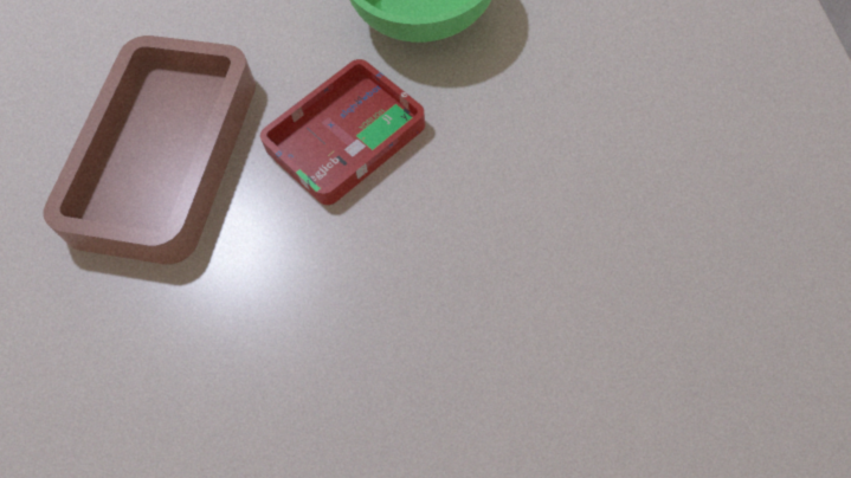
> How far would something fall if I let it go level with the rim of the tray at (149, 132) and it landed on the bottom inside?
approx. 1.3 centimetres
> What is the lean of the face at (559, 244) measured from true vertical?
approx. 90°
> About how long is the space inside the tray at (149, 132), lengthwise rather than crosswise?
approx. 11.7 centimetres
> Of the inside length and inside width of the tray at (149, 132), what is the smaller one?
approx. 6.1 centimetres
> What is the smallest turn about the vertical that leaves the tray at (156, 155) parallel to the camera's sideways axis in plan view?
approx. 79°
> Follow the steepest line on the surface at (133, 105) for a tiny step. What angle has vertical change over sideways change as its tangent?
approx. 1°
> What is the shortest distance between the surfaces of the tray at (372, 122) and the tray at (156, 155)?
approx. 1.8 centimetres
